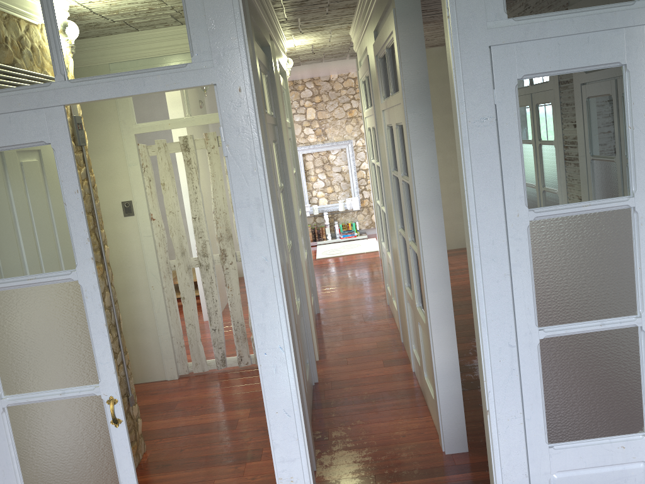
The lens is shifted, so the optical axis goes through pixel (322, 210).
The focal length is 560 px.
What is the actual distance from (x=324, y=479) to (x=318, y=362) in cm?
170

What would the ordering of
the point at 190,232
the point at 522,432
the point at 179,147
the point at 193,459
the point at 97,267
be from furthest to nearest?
the point at 190,232 → the point at 179,147 → the point at 193,459 → the point at 97,267 → the point at 522,432

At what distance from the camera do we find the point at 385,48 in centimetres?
362

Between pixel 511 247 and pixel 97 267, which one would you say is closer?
pixel 511 247

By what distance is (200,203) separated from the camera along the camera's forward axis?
480 centimetres

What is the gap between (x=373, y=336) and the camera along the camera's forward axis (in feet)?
17.6

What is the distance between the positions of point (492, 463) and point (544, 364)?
425 millimetres

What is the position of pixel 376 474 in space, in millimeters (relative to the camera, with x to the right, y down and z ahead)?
(315, 1521, 3221)

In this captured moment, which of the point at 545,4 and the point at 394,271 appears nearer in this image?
the point at 545,4

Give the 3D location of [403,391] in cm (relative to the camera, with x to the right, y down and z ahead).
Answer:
(61, 135, 417)

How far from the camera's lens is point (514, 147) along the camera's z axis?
1893 millimetres

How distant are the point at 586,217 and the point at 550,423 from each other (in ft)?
2.52

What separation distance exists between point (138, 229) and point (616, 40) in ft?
13.1

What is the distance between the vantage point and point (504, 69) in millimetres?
1857

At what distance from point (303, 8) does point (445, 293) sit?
264 centimetres

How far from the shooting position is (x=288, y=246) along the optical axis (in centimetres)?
411

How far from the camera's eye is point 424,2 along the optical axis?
490 centimetres

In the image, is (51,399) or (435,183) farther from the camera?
(435,183)

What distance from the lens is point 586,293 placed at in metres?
1.98

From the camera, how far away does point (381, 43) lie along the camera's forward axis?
12.1 ft

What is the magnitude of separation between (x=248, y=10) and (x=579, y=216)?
198 centimetres

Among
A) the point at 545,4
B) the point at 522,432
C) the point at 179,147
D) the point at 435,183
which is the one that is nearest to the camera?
the point at 545,4

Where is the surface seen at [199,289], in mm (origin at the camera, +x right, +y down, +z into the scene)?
(-1437, 919, 6507)
